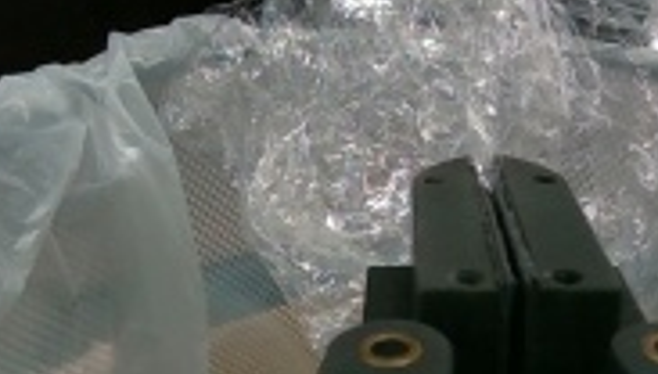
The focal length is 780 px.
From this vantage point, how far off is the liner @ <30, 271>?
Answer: 21 cm.
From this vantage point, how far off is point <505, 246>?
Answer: 9 cm.
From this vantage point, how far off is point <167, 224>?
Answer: 25 cm.
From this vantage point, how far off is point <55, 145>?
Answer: 23 cm.
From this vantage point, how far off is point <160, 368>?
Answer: 27 cm.
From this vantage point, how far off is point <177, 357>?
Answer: 27 cm.
